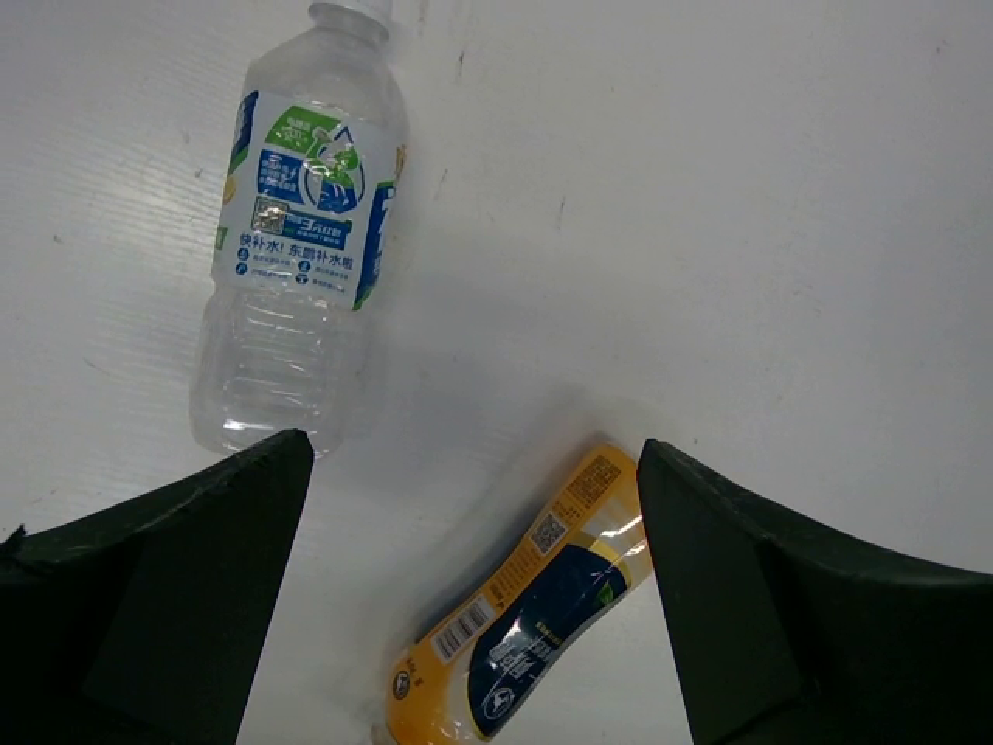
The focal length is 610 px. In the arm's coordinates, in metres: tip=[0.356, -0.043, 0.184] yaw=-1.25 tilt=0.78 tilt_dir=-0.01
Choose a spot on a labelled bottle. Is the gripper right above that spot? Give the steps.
Labelled bottle: at (318, 154)
Going straight down, the gripper lands at: (386, 361)
Offset right in the picture ≈ -0.031 m
Offset up in the picture ≈ 0.086 m
Picture right, in the arm's axes = (cos(yaw), sin(yaw)) = (cos(-1.25), sin(-1.25)) = (0.315, -0.949)
Picture up, in the arm's axes = (-sin(yaw), cos(yaw)) = (0.949, 0.315)
Move = offset right · picture right + offset up · picture up = -0.031 · (0.315, -0.949) + 0.086 · (0.949, 0.315) = (0.072, 0.057) m
New position = tip + move = (0.356, -0.043) + (0.072, 0.057) = (0.428, 0.014) m
Distance to move = √(0.072² + 0.057²) = 0.092 m
Lined up (within 0.02 m)? 0.092 ≥ 0.02, so no
